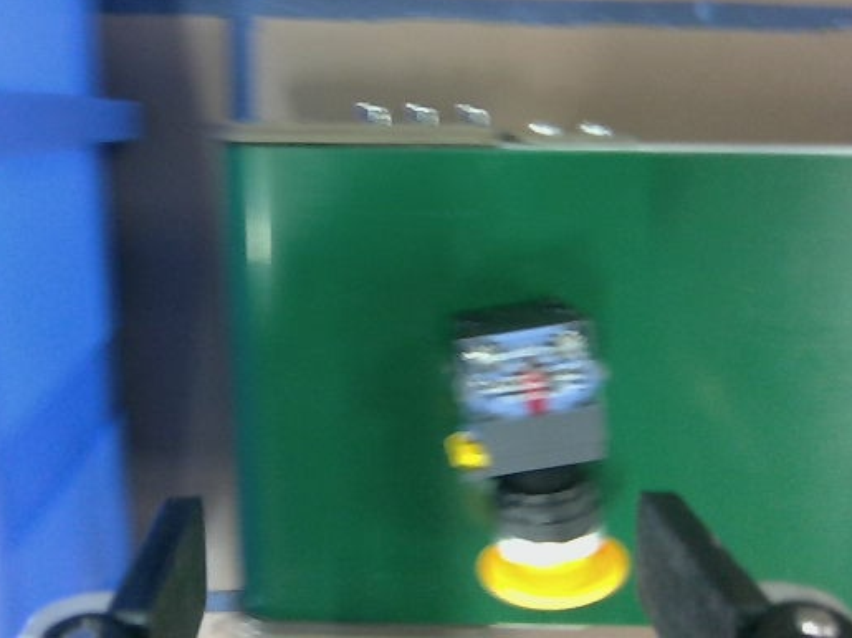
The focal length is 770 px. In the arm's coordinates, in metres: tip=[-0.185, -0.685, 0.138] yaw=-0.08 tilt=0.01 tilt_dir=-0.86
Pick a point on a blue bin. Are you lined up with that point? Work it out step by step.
Blue bin: pixel (4, 121)
Spot straight below the gripper: (395, 404)
Error right in the image ≈ -0.096 m
Error up in the image ≈ 0.086 m
Image right, in the arm's axes = (cos(yaw), sin(yaw)) = (cos(-0.08), sin(-0.08)) = (0.997, -0.080)
Image up, in the arm's axes = (-sin(yaw), cos(yaw)) = (0.080, 0.997)
Move = error right * image right + error up * image up = -0.096 * (0.997, -0.080) + 0.086 * (0.080, 0.997) = (-0.089, 0.093) m
Target = tip + move = (-0.185, -0.685) + (-0.089, 0.093) = (-0.274, -0.592) m
Length of the move = sqrt((-0.089)^2 + 0.093^2) = 0.129 m
Lined up (within 0.02 m)? 0.129 >= 0.02, so no
